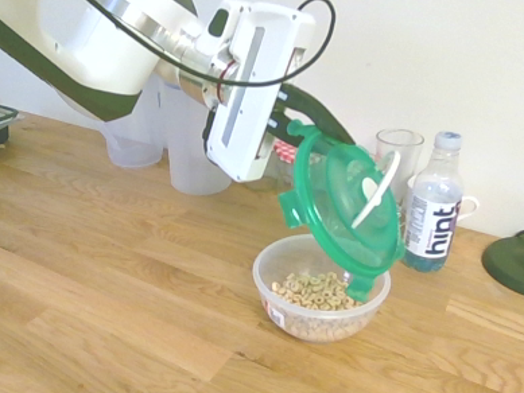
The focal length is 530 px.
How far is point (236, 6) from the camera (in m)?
0.57
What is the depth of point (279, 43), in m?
0.55
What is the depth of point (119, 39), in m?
0.56
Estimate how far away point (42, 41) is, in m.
0.48
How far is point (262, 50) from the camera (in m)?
0.56
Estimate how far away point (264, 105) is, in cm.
57.6
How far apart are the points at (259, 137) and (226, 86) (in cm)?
7.1
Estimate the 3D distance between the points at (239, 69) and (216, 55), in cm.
3.0
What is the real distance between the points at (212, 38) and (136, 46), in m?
0.08
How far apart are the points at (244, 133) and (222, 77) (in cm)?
6.8
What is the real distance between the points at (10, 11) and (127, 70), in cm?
16.2
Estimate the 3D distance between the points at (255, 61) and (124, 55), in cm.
14.2
